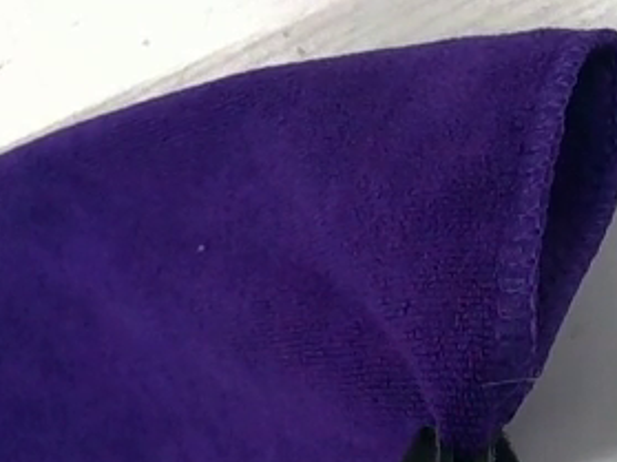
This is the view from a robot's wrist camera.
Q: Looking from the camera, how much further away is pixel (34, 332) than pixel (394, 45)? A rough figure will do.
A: 0.05 meters
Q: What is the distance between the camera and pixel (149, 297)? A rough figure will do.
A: 0.25 meters
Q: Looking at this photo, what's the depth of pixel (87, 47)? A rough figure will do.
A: 0.26 meters
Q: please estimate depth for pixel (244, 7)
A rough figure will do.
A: 0.24 meters
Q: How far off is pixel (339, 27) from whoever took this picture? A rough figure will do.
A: 0.23 meters
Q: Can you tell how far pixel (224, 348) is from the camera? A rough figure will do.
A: 0.24 meters
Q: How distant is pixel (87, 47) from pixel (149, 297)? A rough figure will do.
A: 0.07 meters
